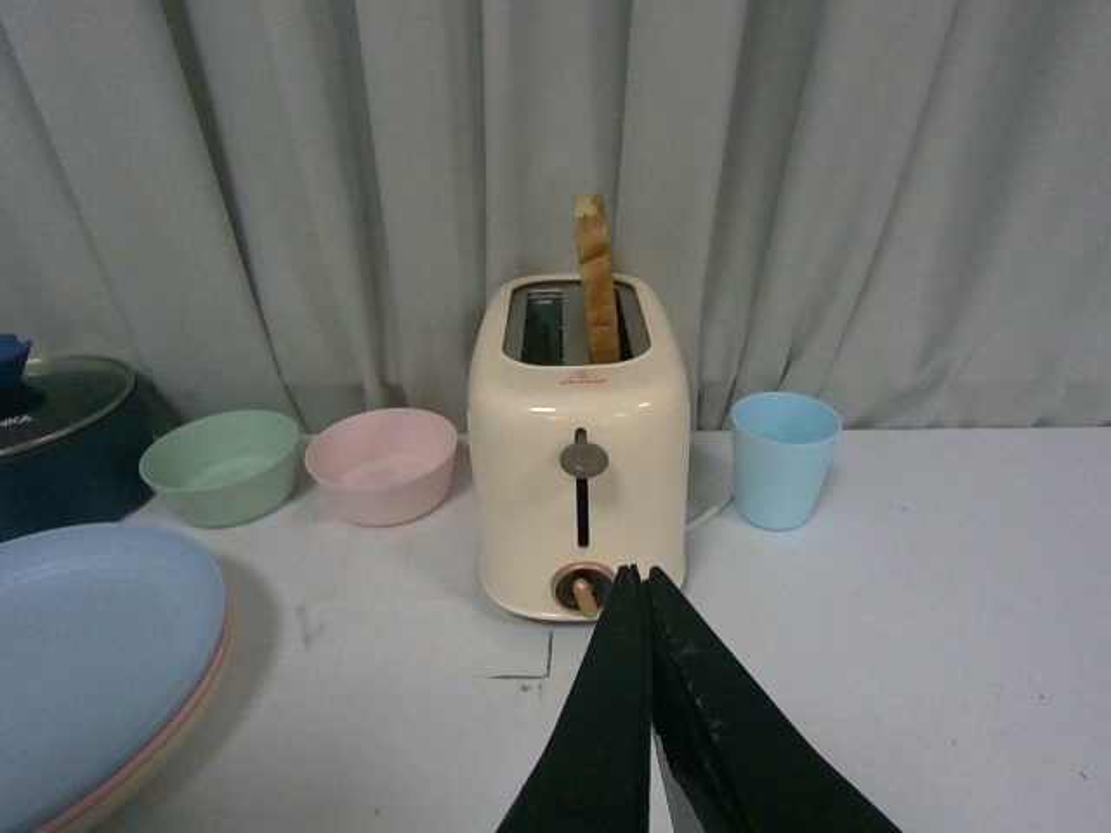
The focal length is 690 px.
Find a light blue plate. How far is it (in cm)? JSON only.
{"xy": [113, 608], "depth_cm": 44.8}
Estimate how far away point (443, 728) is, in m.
0.376
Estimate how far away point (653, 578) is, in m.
0.094
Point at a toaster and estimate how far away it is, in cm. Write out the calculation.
Pixel: (580, 443)
Opposite edges: (471, 446), (688, 446)
Span in pixels = 688 - 471 = 217 px
Actual span ≈ 12.2 cm
Depth = focal length * actual span / span in pixels = 690 * 12.2 / 217 = 38.8 cm
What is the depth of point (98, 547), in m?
0.471
